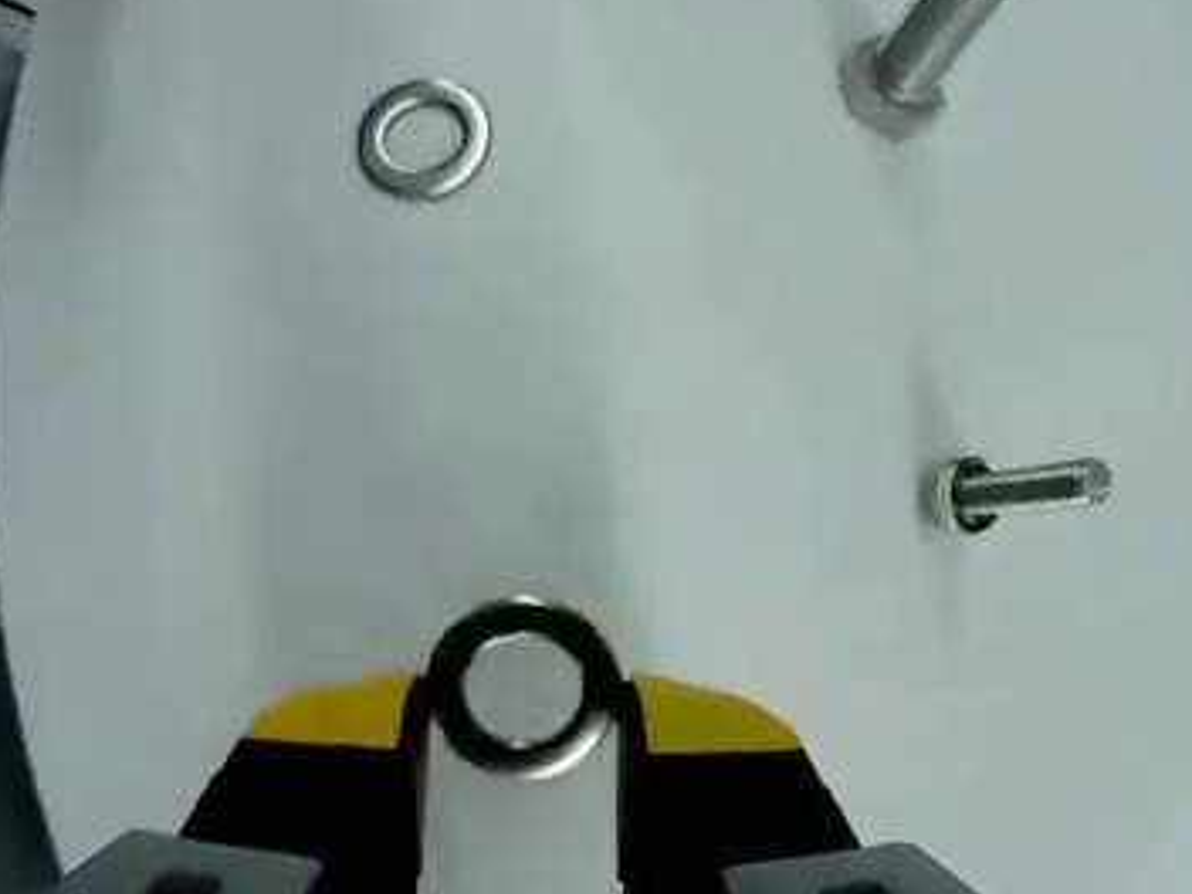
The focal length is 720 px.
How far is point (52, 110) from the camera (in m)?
0.199
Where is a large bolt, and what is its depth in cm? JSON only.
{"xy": [895, 69], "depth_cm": 16.2}
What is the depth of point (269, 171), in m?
0.187
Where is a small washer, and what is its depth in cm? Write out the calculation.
Pixel: (445, 177)
Opposite edges: (360, 138), (489, 138)
Apparent size = 489 - 360 = 129 px
Actual size: about 3.5 cm
Distance from the camera = focal length * actual size / apparent size = 720 * 3.5 / 129 = 19.5 cm
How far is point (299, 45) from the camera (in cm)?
19.6
